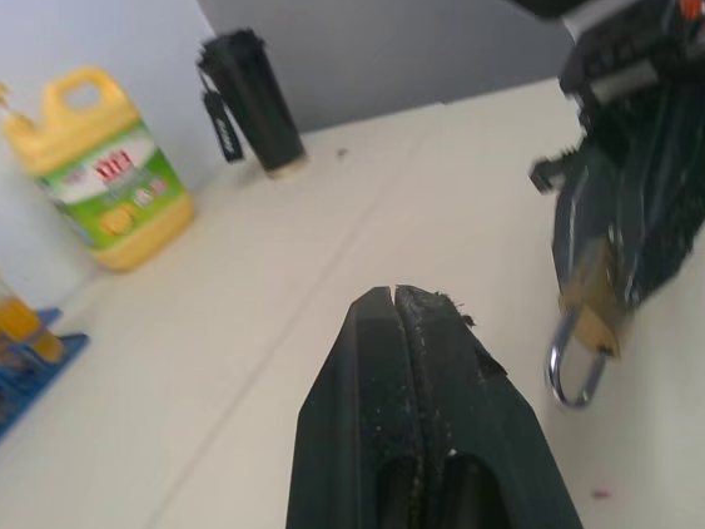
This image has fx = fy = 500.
What depth does the camera see the surface at (575, 3) at? Say it as you would aloud. -> six inches
How far off is the surface at (564, 1) from whoever took this picture? Say it as you would aloud. -> six inches
I'd like to know which is nearer the camera: the surface at (606, 103) or the surface at (453, 335). -> the surface at (453, 335)
how far the surface at (453, 335) from the surface at (575, 3)
Say it as you would aloud. -> five inches
Depth ordering question: the surface at (360, 414) in front of the surface at (365, 300) relative to the camera? Answer yes or no. -> yes
The surface at (407, 361) is how far from the camera? Say it as you would aloud. -> three inches
